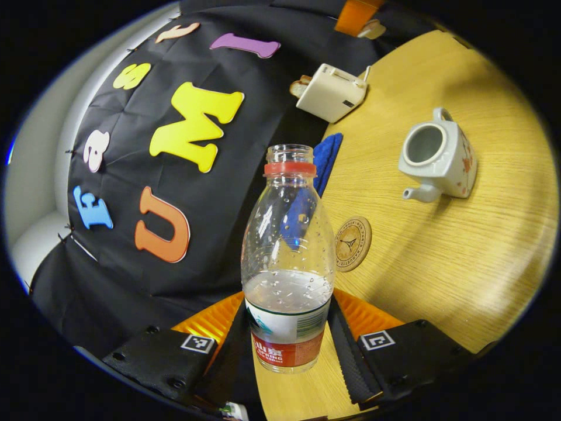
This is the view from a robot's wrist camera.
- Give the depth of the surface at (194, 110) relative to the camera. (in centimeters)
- Depth: 49.7 centimeters.
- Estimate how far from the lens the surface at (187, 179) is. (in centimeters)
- Approximately 55.4 centimeters.
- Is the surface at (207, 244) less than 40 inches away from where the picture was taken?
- Yes.
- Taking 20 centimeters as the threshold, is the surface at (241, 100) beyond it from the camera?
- Yes.
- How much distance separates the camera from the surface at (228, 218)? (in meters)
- The camera is 0.586 meters from the surface at (228, 218).
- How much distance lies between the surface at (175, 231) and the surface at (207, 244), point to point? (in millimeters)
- That's roughly 135 millimeters.
